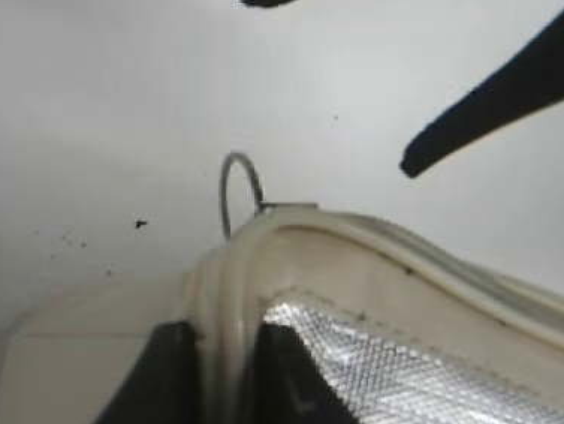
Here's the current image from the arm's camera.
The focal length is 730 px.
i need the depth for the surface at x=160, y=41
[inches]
Roughly 10.9 in.
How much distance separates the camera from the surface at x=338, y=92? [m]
Close to 0.307 m.
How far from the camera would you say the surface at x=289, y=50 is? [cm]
Approximately 30.0 cm.
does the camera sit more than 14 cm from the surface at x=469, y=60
Yes
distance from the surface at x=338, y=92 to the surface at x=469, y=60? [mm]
Estimated: 70 mm.
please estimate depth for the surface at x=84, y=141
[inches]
Depth: 10.1 in.
